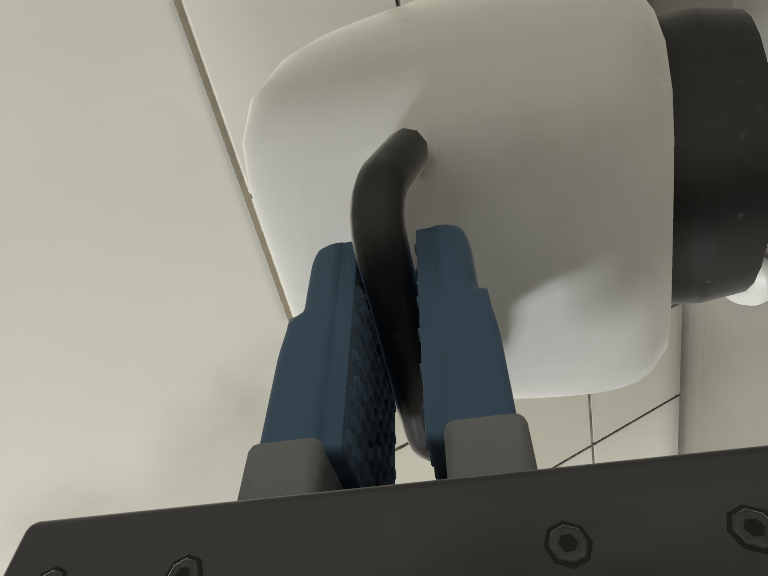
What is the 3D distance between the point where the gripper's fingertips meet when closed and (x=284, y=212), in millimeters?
43

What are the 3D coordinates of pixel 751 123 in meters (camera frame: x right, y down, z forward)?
(0.088, -0.039, 0.133)

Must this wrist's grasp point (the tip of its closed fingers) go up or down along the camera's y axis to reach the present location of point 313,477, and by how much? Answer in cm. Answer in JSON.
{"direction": "down", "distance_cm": 2.4}

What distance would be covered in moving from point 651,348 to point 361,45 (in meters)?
0.111

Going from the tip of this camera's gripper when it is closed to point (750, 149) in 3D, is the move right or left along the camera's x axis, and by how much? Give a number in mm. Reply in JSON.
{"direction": "right", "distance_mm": 83}

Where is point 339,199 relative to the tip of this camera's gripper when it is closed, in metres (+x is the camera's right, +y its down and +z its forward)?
(-0.016, -0.024, 0.008)

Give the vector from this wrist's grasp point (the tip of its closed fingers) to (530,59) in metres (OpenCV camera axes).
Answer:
(0.027, -0.052, -0.009)

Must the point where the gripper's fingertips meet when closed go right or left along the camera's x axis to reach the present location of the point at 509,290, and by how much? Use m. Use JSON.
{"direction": "right", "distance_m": 0.027}

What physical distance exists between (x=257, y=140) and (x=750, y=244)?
131 millimetres

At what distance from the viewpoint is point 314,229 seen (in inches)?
5.80

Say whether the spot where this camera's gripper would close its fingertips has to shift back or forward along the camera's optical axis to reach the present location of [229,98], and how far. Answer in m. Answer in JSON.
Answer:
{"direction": "forward", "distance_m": 0.253}

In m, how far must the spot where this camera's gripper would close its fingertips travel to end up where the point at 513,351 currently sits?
0.038

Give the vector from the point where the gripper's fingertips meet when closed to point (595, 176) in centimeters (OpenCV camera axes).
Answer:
(4.2, -2.7, -0.9)

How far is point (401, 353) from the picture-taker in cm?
11.6

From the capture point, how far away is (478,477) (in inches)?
2.57

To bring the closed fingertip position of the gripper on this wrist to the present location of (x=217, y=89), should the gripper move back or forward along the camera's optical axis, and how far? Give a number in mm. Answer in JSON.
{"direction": "forward", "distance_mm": 248}

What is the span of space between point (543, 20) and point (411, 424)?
97 millimetres

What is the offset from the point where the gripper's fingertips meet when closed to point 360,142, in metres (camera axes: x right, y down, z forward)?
(-0.010, -0.037, 0.002)

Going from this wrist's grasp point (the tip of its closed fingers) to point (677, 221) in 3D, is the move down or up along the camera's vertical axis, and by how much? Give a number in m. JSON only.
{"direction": "up", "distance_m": 0.019}

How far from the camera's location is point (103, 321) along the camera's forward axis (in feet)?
1.338
